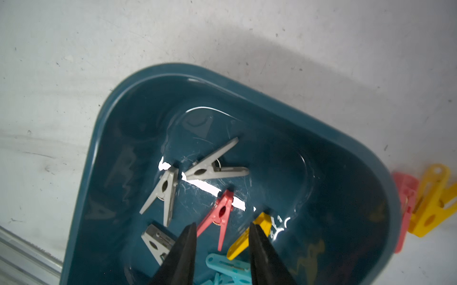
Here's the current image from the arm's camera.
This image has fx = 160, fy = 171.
- How far does the arm still need to advance before the fingertips are even with the red clothespin at (218, 216)?
- 4.1 centimeters
- Approach-axis distance from fingertips to the yellow clothespin at (243, 242), please.
- 3.4 centimeters
- To point the jaws dead-on at the light blue clothespin at (234, 268), how much should they move horizontally and vertically in the end effector's frame?
- right 1.0 centimeters, down 8.5 centimeters
- Is the gripper to the left of the yellow clothespin at (243, 242) in the image?
- yes
